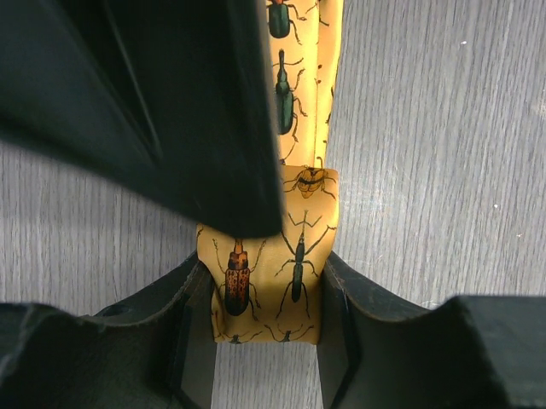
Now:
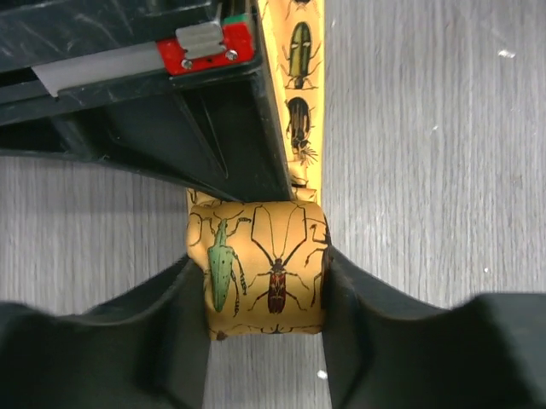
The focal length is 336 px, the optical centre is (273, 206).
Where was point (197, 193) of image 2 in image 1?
moved
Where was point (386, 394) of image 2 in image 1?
on the gripper
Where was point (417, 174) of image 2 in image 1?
[435, 95]
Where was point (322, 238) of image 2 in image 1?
moved
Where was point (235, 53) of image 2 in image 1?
out of view
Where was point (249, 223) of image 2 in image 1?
moved
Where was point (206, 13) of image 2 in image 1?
out of view
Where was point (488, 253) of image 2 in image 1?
[499, 190]
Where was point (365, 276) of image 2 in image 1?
on the gripper
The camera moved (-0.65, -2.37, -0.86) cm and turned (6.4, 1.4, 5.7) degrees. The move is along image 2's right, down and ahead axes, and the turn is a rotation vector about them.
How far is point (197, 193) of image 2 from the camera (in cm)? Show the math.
Match in image 1: it moved, so can't triangulate
Depth ≈ 13.0 cm
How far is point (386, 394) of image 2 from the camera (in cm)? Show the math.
Match in image 1: it moves with the camera, so can't triangulate
Depth ≈ 6.6 cm
